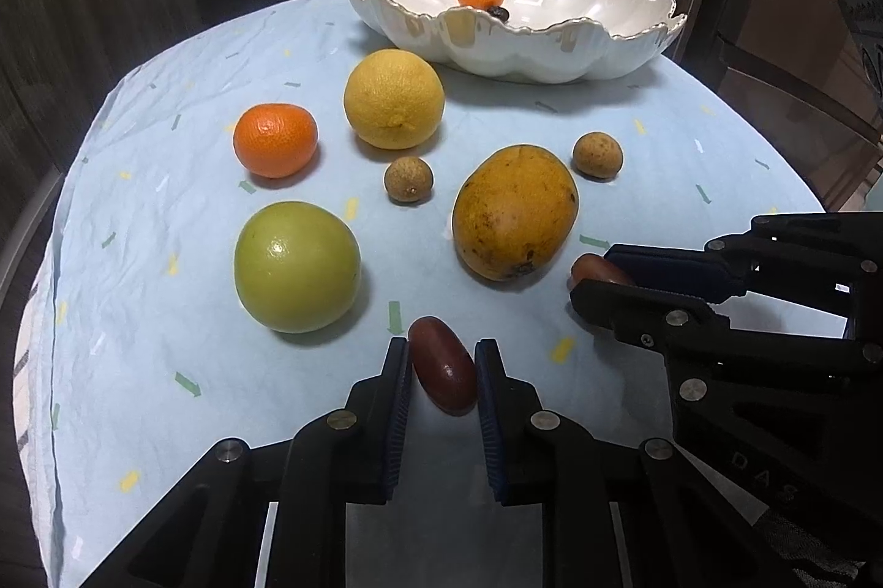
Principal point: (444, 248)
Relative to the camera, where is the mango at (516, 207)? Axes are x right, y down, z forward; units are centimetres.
(2.7, -1.7, 13.5)
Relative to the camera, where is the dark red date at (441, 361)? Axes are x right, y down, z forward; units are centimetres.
(0.0, 3.4, 11.4)
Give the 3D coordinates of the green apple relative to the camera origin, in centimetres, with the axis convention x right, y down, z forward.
(-4.5, 0.3, 11.2)
